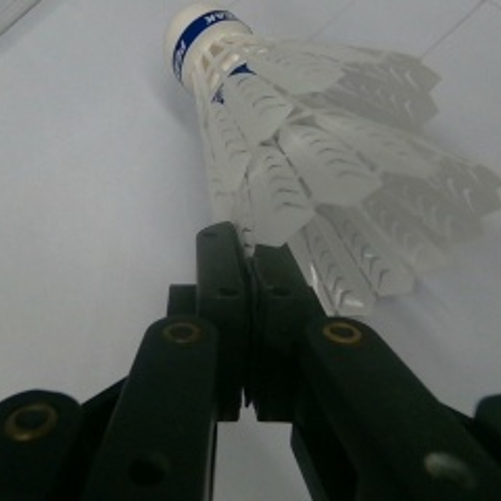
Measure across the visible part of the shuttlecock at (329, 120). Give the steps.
True span ≈ 6.0 cm
Opposite edges: (240, 229), (386, 52)
Apparent span = √((386 − 240)² + (229 − 52)²) = 229 px
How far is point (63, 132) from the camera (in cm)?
16.1
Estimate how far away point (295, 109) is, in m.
0.104
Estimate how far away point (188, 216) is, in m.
0.147
